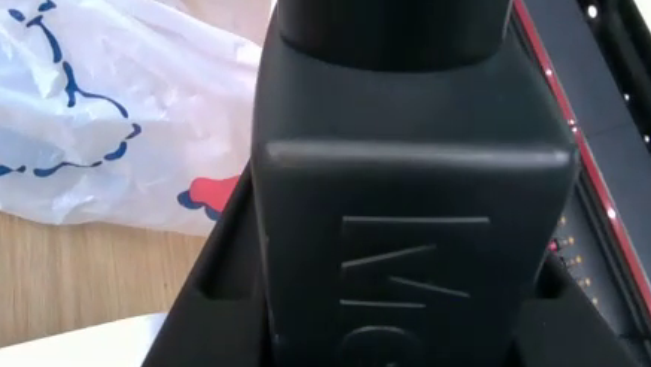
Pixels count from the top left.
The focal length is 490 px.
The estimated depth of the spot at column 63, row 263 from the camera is 15.8 cm.
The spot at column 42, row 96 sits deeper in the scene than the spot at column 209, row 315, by 4.9 cm.
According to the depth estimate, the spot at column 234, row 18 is 30.3 cm from the camera.
